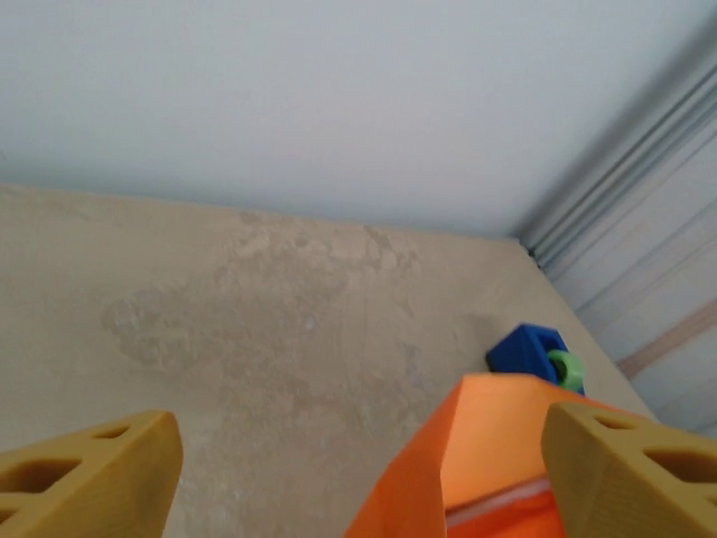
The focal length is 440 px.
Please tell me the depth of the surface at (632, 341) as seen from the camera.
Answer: approx. 27.7 inches
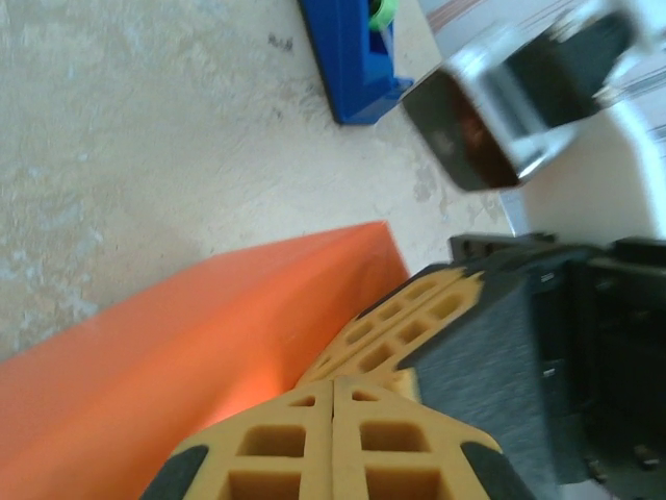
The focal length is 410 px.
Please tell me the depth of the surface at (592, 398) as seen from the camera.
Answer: approx. 4.1 inches
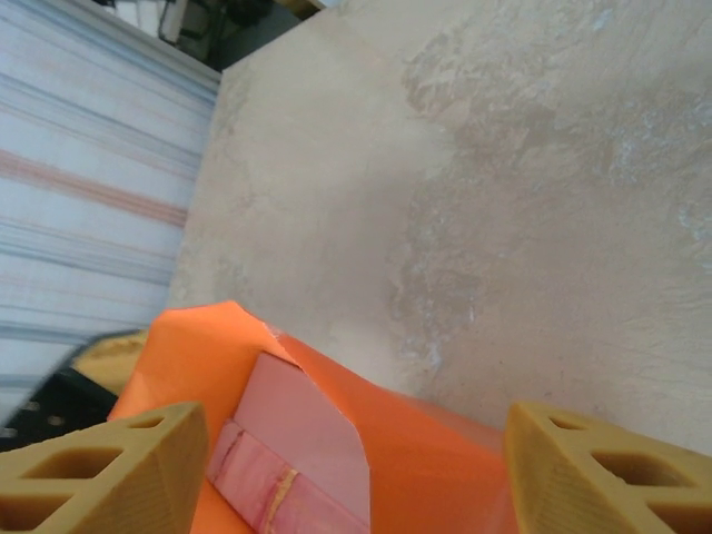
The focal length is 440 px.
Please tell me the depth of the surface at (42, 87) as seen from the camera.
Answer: approx. 24.4 inches
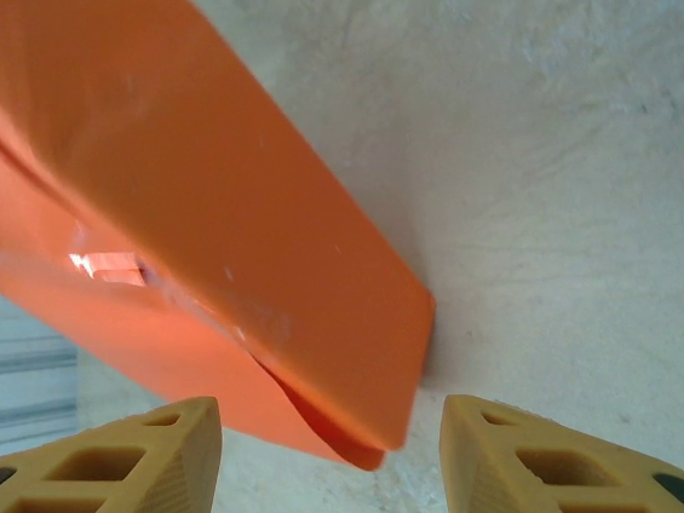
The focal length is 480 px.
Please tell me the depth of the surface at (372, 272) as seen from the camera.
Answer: approx. 7.0 inches
